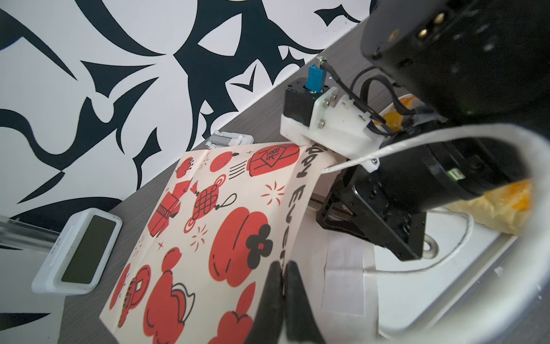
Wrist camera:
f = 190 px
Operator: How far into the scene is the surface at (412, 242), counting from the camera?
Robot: Looks like 130 mm.
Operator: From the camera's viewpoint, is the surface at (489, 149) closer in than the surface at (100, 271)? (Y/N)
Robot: Y
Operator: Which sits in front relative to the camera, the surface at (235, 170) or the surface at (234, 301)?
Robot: The surface at (234, 301) is nearer the lens.
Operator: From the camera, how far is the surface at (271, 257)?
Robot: The surface at (271, 257) sits about 113 mm away.
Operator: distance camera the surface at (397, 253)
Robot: The depth is 133 mm.
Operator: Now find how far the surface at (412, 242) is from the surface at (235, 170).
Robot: The distance is about 158 mm.
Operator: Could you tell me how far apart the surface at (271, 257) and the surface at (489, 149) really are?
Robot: I'd say 126 mm.
